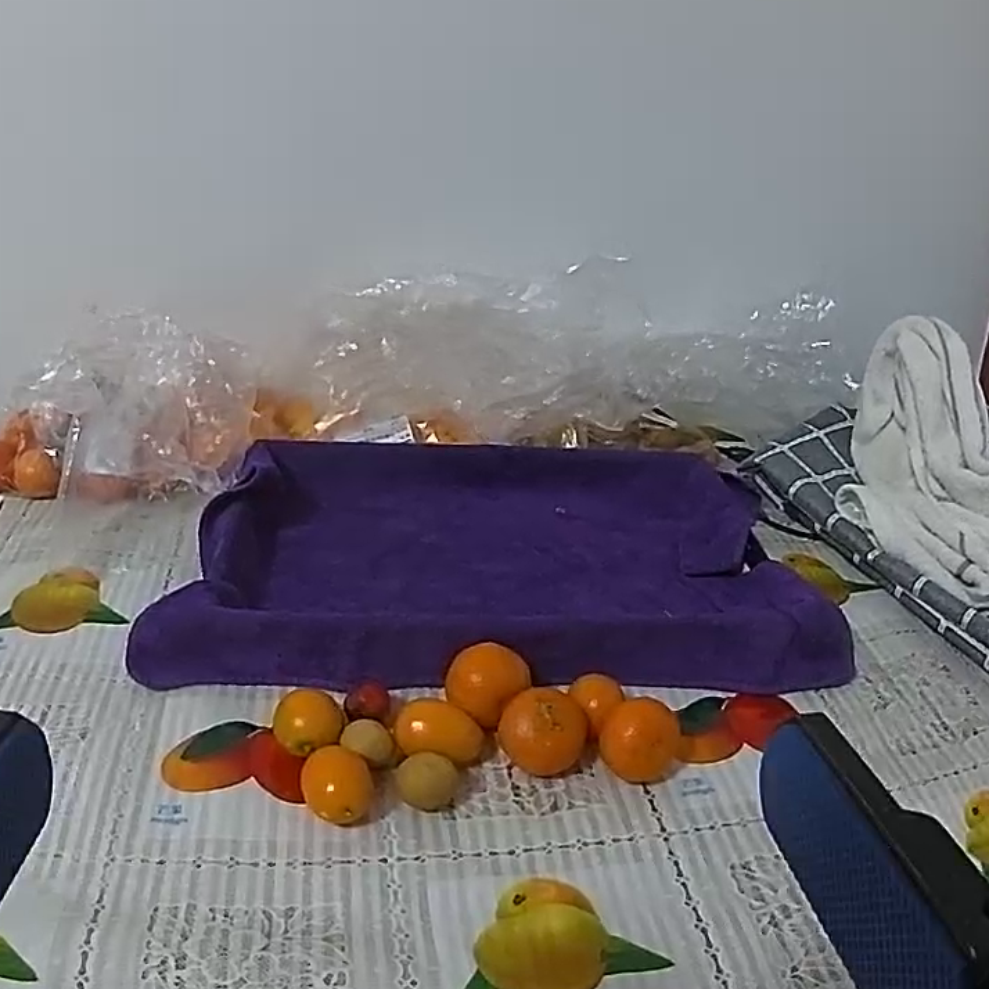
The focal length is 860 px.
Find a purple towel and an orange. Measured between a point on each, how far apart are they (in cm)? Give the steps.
Purple towel: at (349, 567), depth ~ 52.6 cm
Orange: at (542, 729), depth ~ 37.3 cm
Offset across the image ~ 11.4 cm
Depth offset = 52.6 - 37.3 = 15.3 cm
Straight-line distance = sqrt(offset across the image**2 + depth offset**2) = sqrt(11.4**2 + 15.3**2) = 19.1 cm
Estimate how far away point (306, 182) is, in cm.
63.9
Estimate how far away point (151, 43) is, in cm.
57.6
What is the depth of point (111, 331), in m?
0.61
